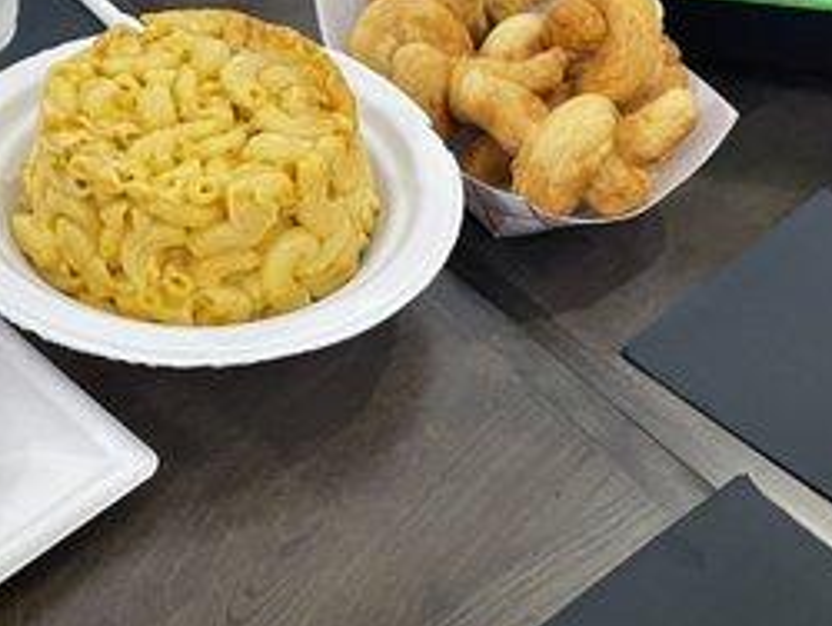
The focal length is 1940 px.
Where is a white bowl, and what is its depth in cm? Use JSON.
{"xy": [94, 331], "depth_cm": 52.5}
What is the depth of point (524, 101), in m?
0.608
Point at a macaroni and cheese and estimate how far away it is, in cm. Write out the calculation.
Location: (198, 171)
Endpoints: (21, 181), (367, 161)
Apparent span = √((367 - 21)² + (181 - 161)²) = 347 px
Real span ≈ 9.7 cm
Depth = focal length × real span / apparent span = 1940 × 9.7 / 347 = 54.2 cm
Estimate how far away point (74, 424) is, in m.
0.518
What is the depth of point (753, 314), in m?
0.598
